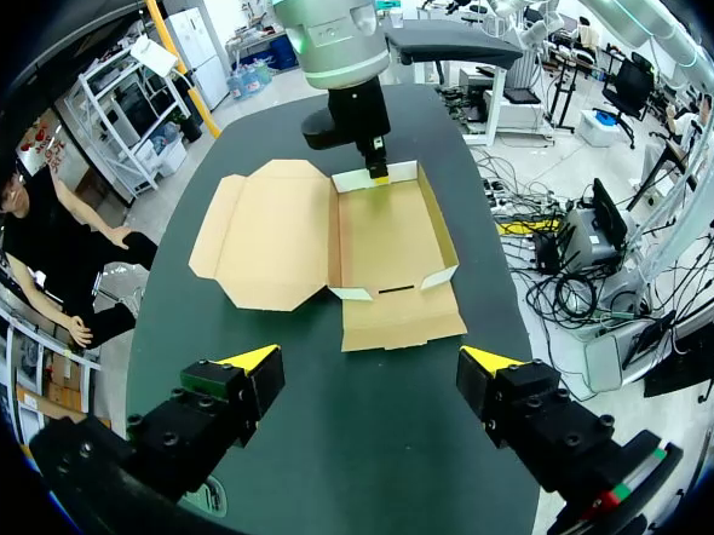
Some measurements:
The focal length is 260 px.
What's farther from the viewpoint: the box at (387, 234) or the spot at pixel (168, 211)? spot at pixel (168, 211)
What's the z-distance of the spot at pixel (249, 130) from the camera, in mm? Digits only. 622
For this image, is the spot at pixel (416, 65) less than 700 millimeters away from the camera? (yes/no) No.
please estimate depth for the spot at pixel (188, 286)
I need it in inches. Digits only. 15.3
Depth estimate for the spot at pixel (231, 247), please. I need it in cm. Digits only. 29.7
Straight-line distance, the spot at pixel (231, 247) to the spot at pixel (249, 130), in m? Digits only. 0.519
